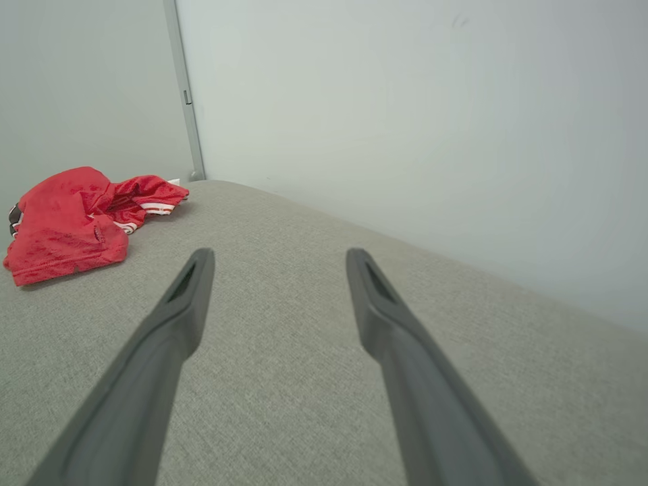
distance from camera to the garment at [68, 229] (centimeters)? 37.2
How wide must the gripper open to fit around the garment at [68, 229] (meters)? 0.218
